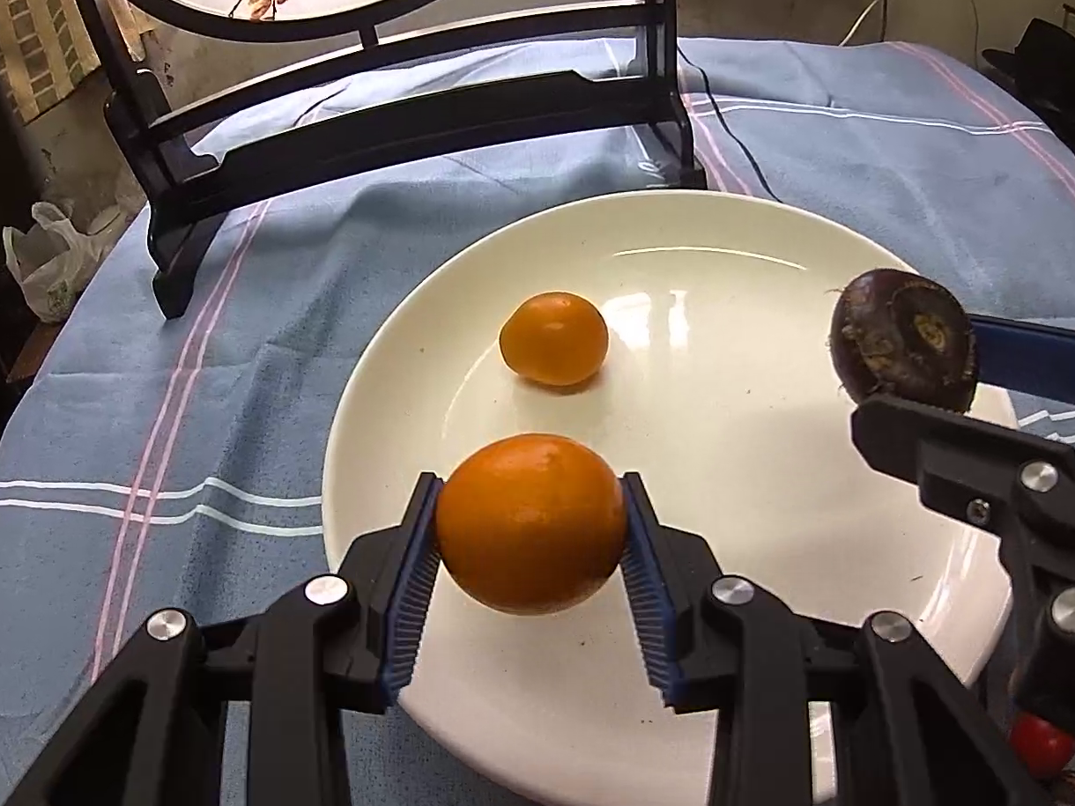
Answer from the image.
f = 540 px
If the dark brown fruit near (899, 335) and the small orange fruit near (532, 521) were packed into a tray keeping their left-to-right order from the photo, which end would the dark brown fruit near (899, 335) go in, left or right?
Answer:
right
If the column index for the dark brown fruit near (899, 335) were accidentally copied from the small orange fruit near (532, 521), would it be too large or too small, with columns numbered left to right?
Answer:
too small
